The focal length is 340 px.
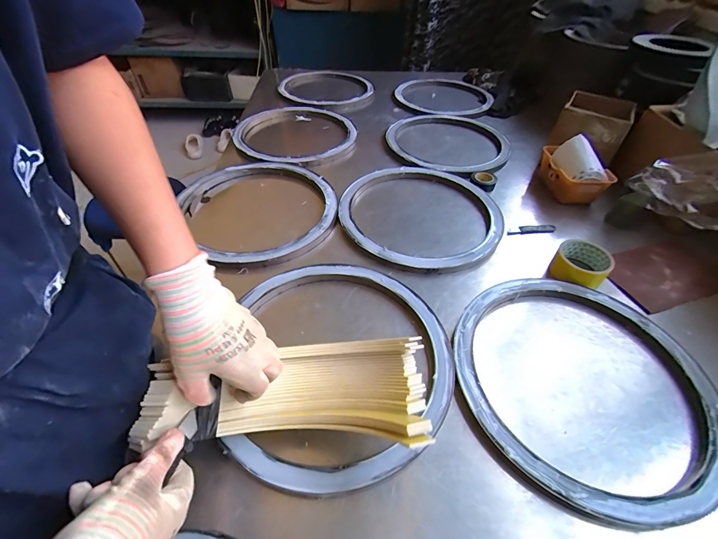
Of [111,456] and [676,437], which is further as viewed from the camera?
[676,437]

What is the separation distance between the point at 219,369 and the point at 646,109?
39.32 inches

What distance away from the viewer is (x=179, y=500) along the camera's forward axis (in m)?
0.290

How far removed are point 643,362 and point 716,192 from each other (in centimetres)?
30.1

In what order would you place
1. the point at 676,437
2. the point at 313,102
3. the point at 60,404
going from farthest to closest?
1. the point at 313,102
2. the point at 676,437
3. the point at 60,404

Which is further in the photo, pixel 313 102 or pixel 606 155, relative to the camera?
pixel 313 102

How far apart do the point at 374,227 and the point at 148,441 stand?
0.522 meters

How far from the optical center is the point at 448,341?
500mm

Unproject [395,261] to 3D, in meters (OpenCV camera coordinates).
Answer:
(0.067, -0.014, 0.612)

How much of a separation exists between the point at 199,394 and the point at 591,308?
0.587 meters

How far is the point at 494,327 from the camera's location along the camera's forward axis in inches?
21.27

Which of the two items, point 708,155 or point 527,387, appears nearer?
point 527,387

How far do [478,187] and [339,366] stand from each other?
549mm

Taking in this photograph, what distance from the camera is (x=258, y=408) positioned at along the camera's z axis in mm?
394

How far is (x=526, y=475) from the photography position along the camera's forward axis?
0.385 m

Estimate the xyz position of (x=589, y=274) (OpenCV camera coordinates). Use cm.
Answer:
(38.8, 0.8, 56.9)

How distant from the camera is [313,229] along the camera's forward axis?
0.653 meters

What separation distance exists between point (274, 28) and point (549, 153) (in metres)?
1.933

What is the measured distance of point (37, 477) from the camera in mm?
248

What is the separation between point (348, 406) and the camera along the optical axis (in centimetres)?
39.0

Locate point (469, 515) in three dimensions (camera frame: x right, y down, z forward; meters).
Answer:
(0.119, 0.264, 0.364)

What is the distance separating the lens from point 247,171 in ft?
2.600

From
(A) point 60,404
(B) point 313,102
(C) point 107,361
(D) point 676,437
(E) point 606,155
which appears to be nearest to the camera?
(A) point 60,404
